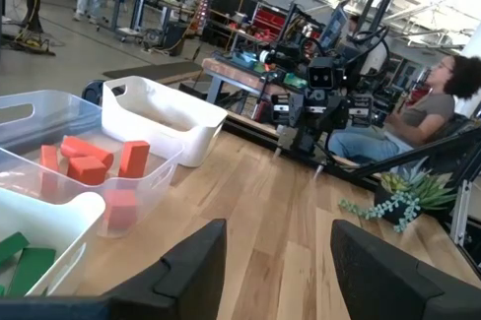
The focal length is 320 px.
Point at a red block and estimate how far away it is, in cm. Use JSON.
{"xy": [136, 149], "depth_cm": 40.3}
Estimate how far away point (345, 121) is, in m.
0.57
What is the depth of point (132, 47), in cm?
429.7
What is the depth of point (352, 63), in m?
0.58
